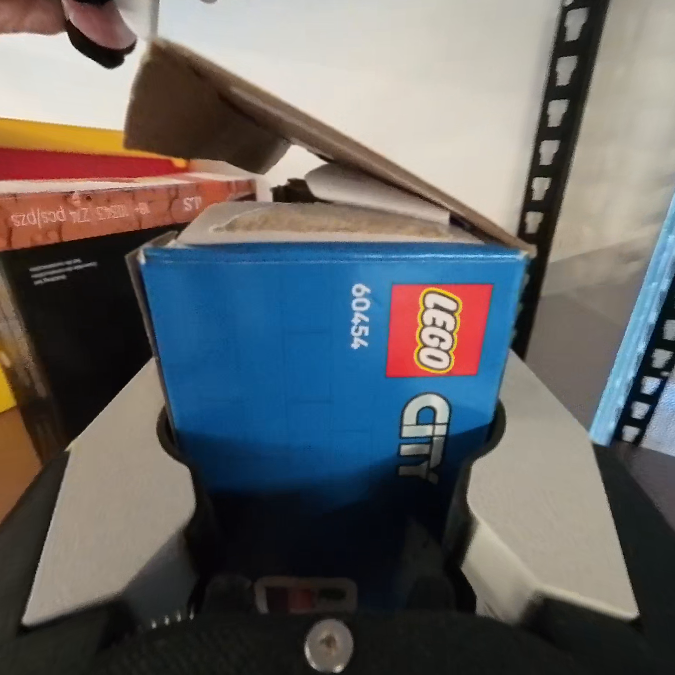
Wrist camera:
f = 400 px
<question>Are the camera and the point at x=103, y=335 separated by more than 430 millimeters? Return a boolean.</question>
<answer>false</answer>
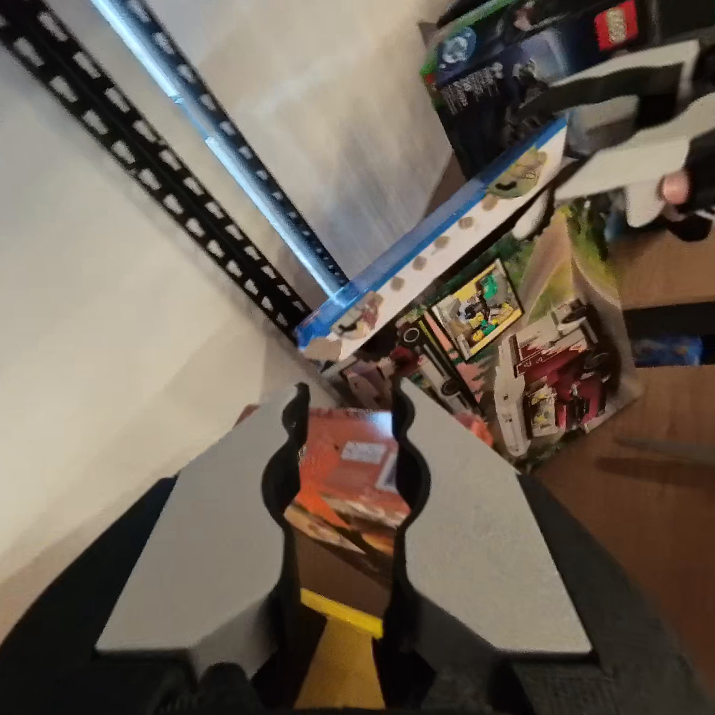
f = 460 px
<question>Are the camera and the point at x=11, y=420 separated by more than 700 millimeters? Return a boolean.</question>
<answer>false</answer>
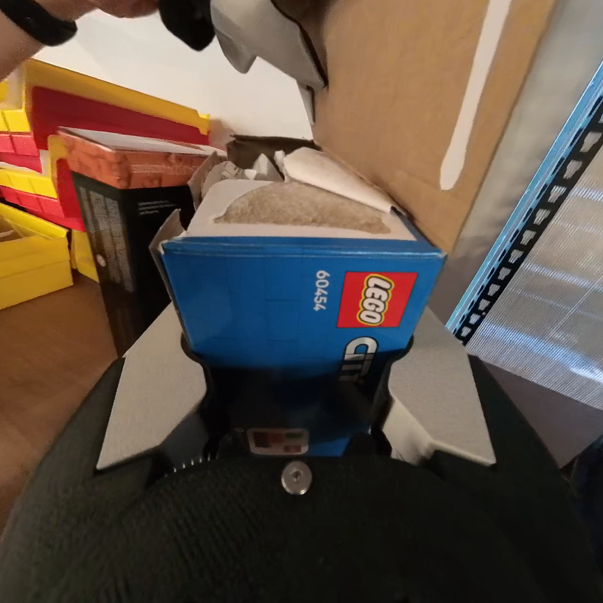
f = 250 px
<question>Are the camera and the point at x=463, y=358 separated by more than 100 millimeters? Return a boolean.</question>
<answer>false</answer>
